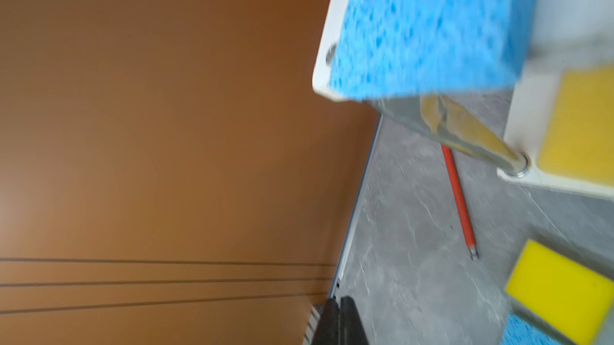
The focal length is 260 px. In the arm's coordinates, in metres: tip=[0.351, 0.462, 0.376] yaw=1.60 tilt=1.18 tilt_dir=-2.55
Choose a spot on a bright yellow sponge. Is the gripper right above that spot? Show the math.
Bright yellow sponge: at (571, 295)
Going straight down, the gripper lands at: (580, 295)
Gap right in the image ≈ -0.009 m
Gap up in the image ≈ 0.000 m
Image right, in the arm's axes = (cos(yaw), sin(yaw)) = (cos(1.60), sin(1.60)) = (-0.029, 1.000)
Image up, in the arm's axes = (-sin(yaw), cos(yaw)) = (-1.000, -0.029)
Move = gap right · image right + gap up · image up = -0.009 · (-0.029, 1.000) + 0.000 · (-1.000, -0.029) = (0.000, -0.009) m
New position = tip + move = (0.351, 0.462) + (0.000, -0.009) = (0.351, 0.453) m
Length of the move = √(0.000² + (-0.009)²) = 0.009 m
Lined up (within 0.02 m)? 0.009 < 0.02, so yes
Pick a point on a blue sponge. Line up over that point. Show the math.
Blue sponge: at (436, 27)
Going straight down, the gripper lands at: (580, 295)
Gap right in the image ≈ 0.060 m (measured parallel to the ground, though from here the point appears left of the landing spot)
Gap up in the image ≈ 0.071 m
Image right, in the arm's axes = (cos(yaw), sin(yaw)) = (cos(1.60), sin(1.60)) = (-0.029, 1.000)
Image up, in the arm's axes = (-sin(yaw), cos(yaw)) = (-1.000, -0.029)
Move = gap right · image right + gap up · image up = 0.060 · (-0.029, 1.000) + 0.071 · (-1.000, -0.029) = (-0.073, 0.058) m
New position = tip + move = (0.351, 0.462) + (-0.073, 0.058) = (0.278, 0.520) m
Length of the move = √((-0.073)² + 0.058²) = 0.093 m
Lined up before the move (within 0.02 m)? 0.093 ≥ 0.02, so no
